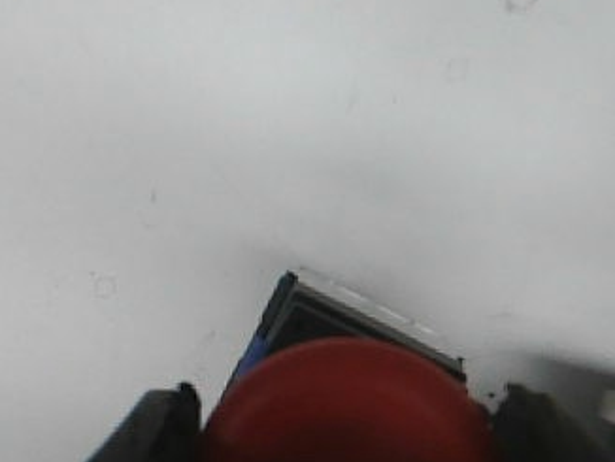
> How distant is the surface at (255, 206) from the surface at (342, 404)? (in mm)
125
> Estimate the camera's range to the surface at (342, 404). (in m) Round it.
0.11
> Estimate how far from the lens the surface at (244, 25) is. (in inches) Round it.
9
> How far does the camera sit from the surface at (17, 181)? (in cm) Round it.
24
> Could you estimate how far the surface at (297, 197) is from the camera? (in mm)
234
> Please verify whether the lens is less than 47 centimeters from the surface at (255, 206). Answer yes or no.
Yes.
